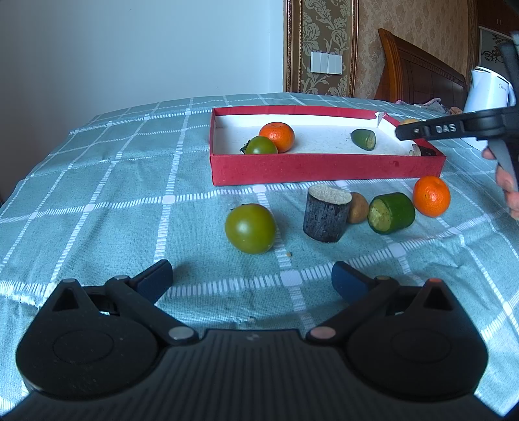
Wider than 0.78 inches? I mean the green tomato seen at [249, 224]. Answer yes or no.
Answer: yes
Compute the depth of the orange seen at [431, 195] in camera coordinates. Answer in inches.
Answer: 7.5 inches
